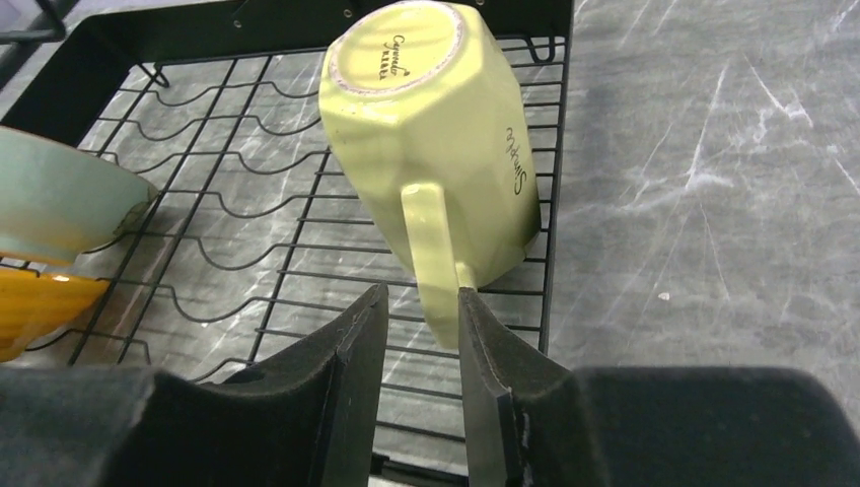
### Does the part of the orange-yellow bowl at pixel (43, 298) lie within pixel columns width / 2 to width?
no

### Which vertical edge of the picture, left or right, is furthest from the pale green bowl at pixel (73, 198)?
right

